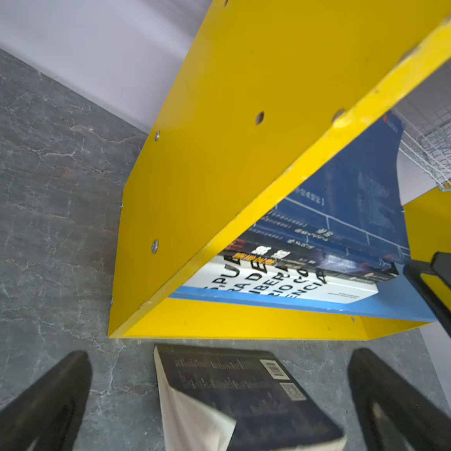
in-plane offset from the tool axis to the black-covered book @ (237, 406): 2.5 centimetres right, 19.0 centimetres down.
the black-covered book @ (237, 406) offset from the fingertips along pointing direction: 9.5 centimetres.
